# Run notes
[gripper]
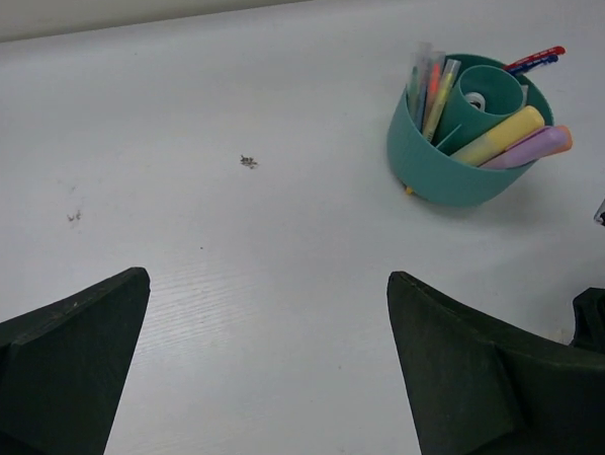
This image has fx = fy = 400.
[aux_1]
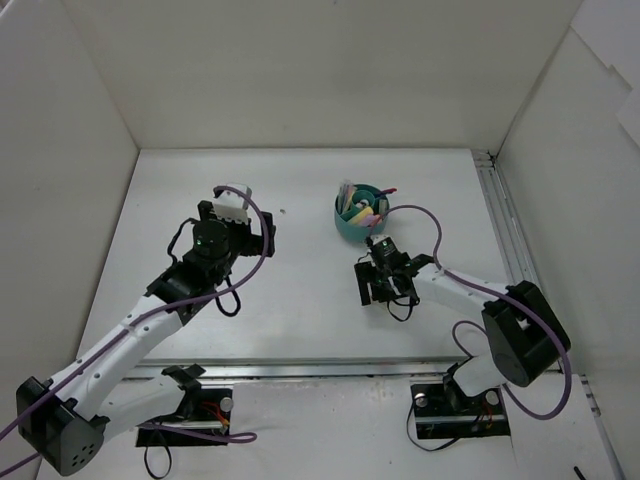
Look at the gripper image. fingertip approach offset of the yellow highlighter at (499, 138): 21.0 cm
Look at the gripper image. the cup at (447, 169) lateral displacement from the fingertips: right: 16.2 cm
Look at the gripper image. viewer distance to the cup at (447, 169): 37.1 cm
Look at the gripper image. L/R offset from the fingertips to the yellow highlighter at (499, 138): right: 20.2 cm
